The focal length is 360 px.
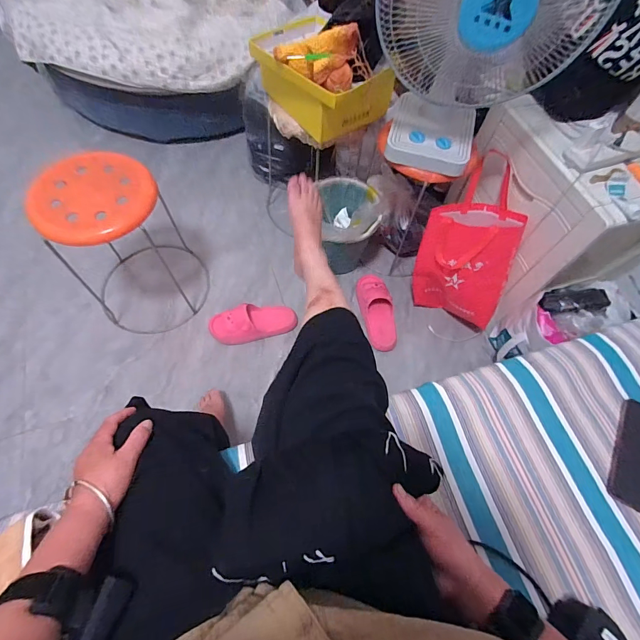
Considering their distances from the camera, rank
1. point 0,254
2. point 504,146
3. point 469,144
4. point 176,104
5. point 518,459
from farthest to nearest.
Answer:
1. point 176,104
2. point 0,254
3. point 504,146
4. point 469,144
5. point 518,459

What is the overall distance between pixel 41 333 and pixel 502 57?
5.398 ft

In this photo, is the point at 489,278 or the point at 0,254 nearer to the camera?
the point at 489,278

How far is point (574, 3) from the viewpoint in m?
0.953

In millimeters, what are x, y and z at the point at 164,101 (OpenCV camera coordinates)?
(-646, -909, 1480)

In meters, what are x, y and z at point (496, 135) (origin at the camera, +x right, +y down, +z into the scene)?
(0.545, -0.570, 1.103)

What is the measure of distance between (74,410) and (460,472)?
1050mm

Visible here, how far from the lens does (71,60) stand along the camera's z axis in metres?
1.357

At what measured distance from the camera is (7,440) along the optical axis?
97.4 centimetres

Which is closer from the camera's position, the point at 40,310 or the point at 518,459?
the point at 518,459

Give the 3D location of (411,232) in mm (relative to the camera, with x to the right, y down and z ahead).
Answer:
(322, -307, 1249)

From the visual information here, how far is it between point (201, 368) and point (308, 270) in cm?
54.2

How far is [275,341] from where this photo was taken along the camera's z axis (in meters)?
1.135

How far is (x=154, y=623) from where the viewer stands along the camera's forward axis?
0.351 metres

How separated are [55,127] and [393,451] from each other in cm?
216.0

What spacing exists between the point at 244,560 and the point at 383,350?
834 millimetres

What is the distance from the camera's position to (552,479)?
20.53 inches

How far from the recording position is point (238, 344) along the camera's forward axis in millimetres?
1116

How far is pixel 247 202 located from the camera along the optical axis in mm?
1438

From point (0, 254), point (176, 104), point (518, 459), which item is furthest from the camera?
point (176, 104)

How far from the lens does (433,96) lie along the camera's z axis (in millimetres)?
1021

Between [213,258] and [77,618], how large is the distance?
1095mm

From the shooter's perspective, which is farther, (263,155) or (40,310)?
(263,155)
